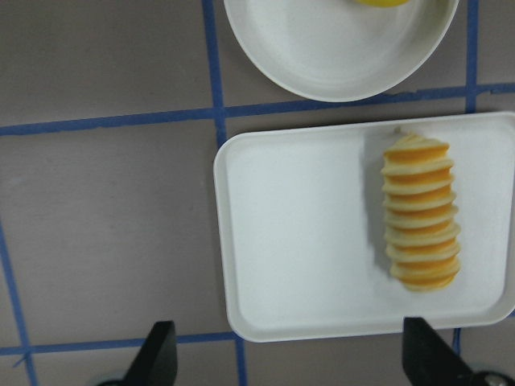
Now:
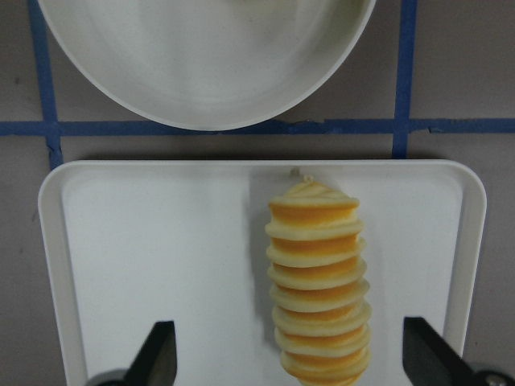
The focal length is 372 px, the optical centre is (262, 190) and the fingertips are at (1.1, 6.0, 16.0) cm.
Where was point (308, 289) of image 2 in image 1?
[420, 209]
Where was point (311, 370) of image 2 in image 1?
[421, 273]
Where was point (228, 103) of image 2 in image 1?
[351, 82]
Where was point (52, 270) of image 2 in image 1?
[221, 219]
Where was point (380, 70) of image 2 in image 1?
[454, 52]
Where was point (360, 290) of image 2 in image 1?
[454, 209]
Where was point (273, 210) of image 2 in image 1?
[389, 156]
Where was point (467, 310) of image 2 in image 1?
out of view
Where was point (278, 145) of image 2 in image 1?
[384, 111]
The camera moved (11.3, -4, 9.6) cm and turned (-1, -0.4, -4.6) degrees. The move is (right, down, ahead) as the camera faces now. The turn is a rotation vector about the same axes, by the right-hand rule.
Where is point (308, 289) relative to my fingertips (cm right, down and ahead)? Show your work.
Match in image 1: (420, 209)
Lens distortion: small
Corrected for the turn = (420, 209) rotated by (1, 0.4, 4.6) degrees = (421, 215)
Shift in x = 421 - 308 = 113 px
Pixels from centre = 421 - 262 = 159 px
Depth = (focal length * move right - pixels from centre * move ahead) / shift = (372 * 11.3 - 159 * 9.6) / 113 = (4203.6 - 1526.4) / 113 = 2677.2 / 113 = 23.7 cm
Right of the camera = (x - centre x) * depth / focal length = (308 - 262) * 23.7 / 372 = 2.9 cm
Down from the camera = (y - centre y) * depth / focal length = (289 - 190) * 23.7 / 372 = 6.3 cm
From the fingertips = (right, down, depth) - fingertips = (2.9, 6.3, 23.7) - (1.1, 6.0, 16.0) = (1.8, 0.3, 7.7) cm
Between the fingers? no
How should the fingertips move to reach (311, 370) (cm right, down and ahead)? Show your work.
Match in image 1: (421, 273)
Lens distortion: small
Corrected for the turn = (421, 273) rotated by (1, 0.4, 4.6) degrees = (417, 279)
Shift in x = 417 - 311 = 106 px
Pixels from centre = 417 - 262 = 155 px
Depth = (focal length * move right - pixels from centre * move ahead) / shift = (372 * 11.3 - 155 * 9.6) / 106 = (4203.6 - 1488) / 106 = 2715.6 / 106 = 25.6 cm
Right of the camera = (x - centre x) * depth / focal length = (311 - 262) * 25.6 / 372 = 3.4 cm
Down from the camera = (y - centre y) * depth / focal length = (370 - 190) * 25.6 / 372 = 12.4 cm
From the fingertips = (right, down, depth) - fingertips = (3.4, 12.4, 25.6) - (1.1, 6.0, 16.0) = (2.3, 6.4, 9.6) cm
Between the fingers? no
